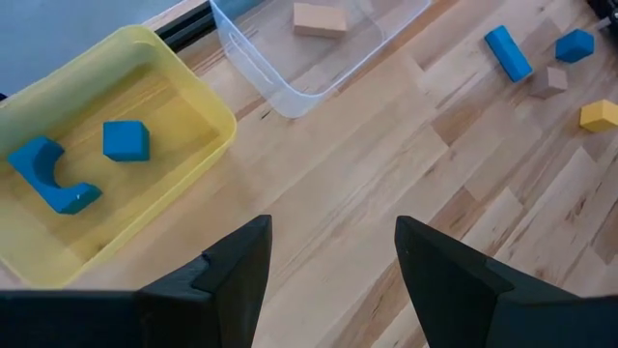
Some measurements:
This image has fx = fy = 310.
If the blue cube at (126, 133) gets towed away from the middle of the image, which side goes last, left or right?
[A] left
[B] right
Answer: B
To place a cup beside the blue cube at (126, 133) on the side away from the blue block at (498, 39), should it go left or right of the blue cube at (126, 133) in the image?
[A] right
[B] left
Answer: B
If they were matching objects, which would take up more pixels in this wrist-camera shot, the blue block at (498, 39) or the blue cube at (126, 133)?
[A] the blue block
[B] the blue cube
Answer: B
